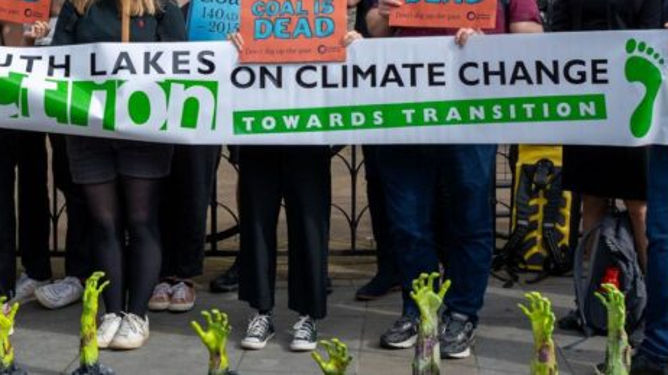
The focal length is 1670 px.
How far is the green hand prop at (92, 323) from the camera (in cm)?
675.0
